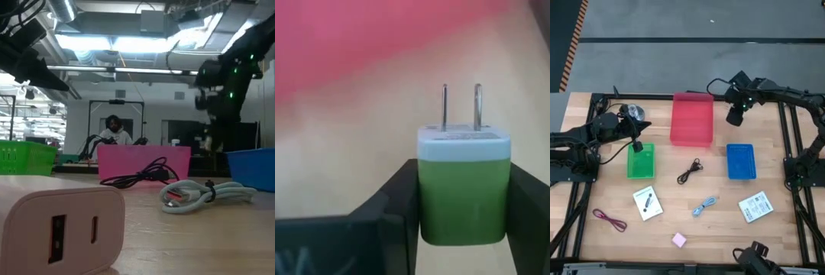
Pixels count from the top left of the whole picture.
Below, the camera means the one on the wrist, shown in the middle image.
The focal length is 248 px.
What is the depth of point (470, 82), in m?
0.195
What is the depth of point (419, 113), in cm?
19.4
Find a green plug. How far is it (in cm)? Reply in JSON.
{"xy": [461, 188], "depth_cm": 8.5}
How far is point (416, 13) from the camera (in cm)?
19.5
